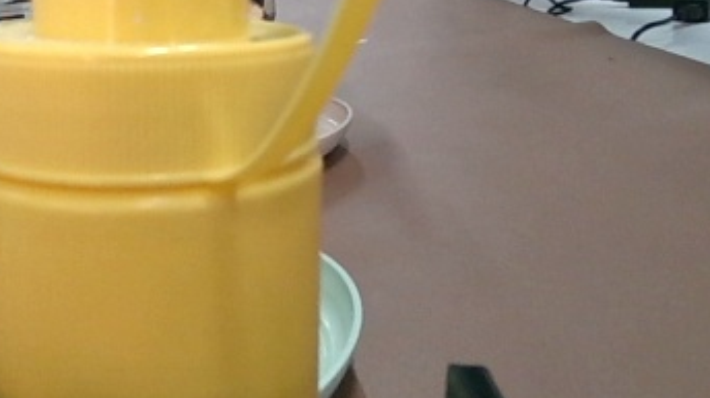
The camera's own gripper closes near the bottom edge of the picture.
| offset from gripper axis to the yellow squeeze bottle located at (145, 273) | left 8mm; up 37mm |
